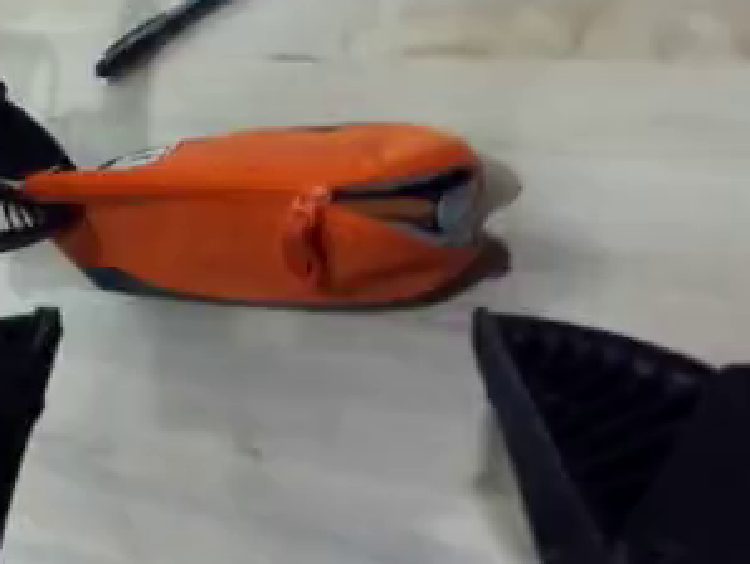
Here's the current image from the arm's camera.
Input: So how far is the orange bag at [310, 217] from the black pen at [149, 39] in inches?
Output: 8.5
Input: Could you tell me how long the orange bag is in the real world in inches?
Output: 8.2
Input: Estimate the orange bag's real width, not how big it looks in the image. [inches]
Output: 3.2
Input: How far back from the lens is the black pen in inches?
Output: 21.2
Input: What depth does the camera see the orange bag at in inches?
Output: 14.6
